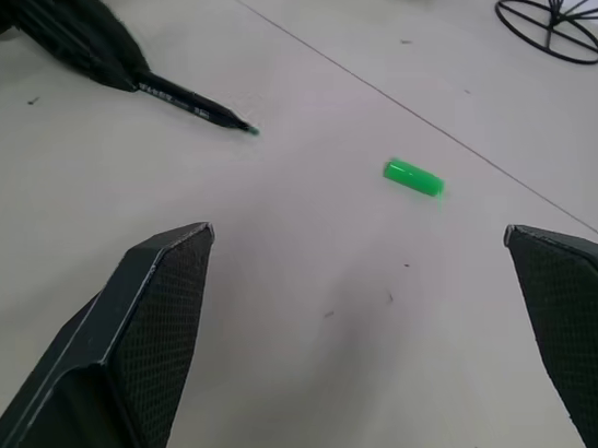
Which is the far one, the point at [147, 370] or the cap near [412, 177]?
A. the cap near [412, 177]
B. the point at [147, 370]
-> A
